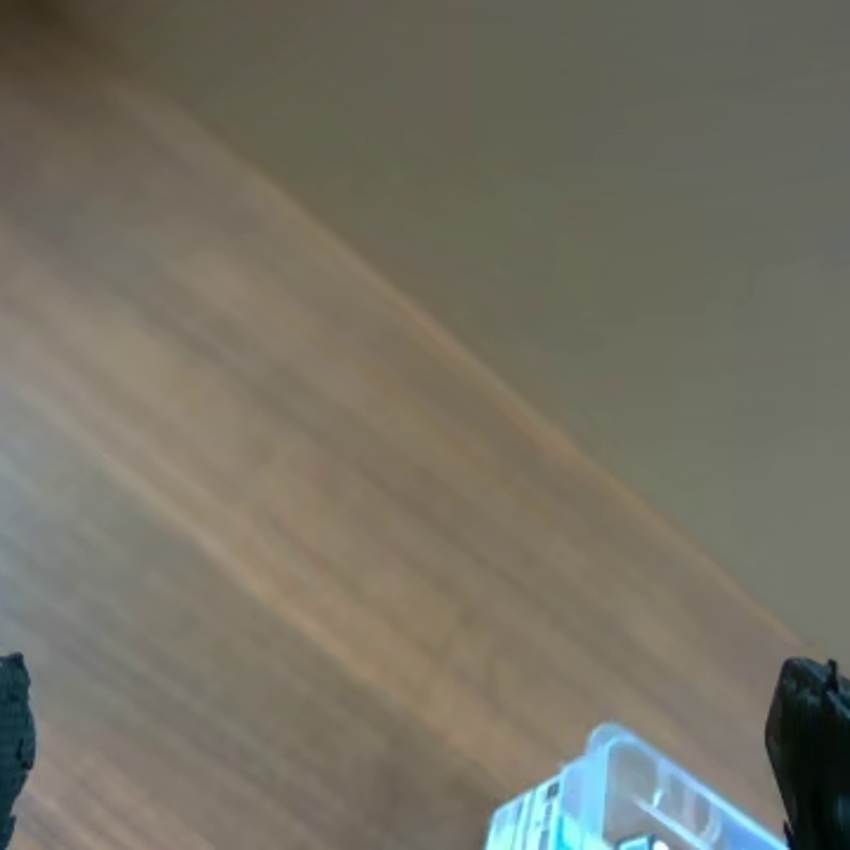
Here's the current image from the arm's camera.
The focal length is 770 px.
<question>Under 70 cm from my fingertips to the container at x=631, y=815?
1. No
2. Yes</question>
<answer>2</answer>
